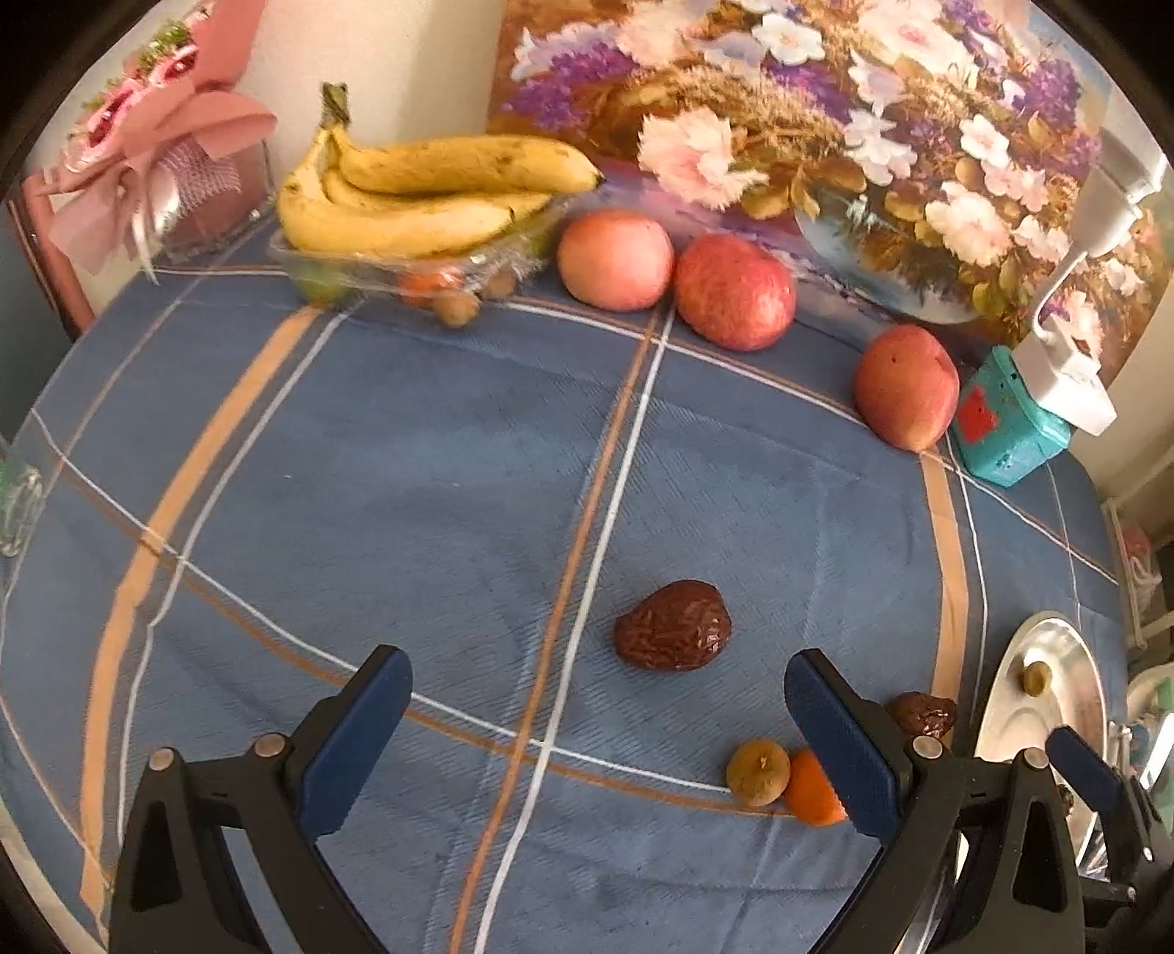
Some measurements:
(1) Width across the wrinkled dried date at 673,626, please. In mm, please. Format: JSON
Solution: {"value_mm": 44}
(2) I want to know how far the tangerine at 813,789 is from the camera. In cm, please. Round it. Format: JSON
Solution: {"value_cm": 13}
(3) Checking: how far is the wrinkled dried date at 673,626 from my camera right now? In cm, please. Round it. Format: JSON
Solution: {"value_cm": 16}
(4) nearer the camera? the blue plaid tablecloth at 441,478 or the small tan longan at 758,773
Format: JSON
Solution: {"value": "small tan longan"}
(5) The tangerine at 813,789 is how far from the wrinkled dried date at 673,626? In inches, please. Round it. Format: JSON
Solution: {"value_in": 3}
